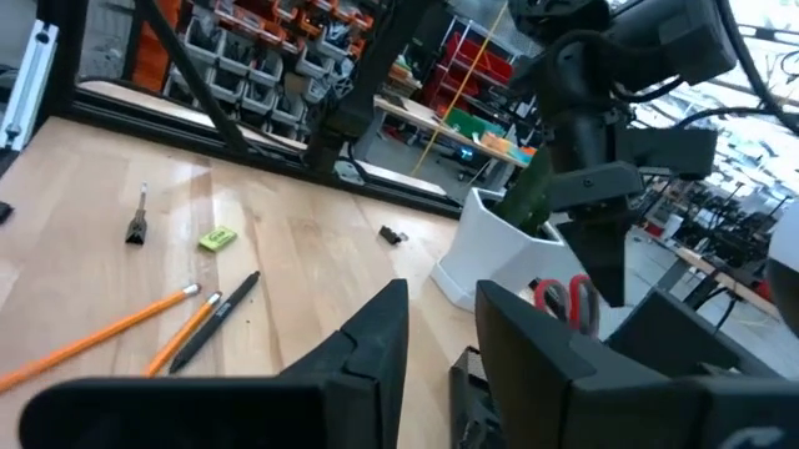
To get the tool pointing straight at the black pen at <201, 337>, which way do I go and by how much? Use a full sentence.
To line the gripper up with the black pen at <201, 337>, it should move 0.168 meters to the left and 0.137 meters down.

Is the small yellow-green eraser at <215, 241> within a radius of 0.16 meters around the gripper fingertips? Return a boolean.
False

Ignoring left-right and up-down, how far ahead of the fingers along the approach axis is the black pen at <201, 337>? Use a full sentence.
The forward distance from the fingertips along the approach axis to the black pen at <201, 337> is 0.169 meters.

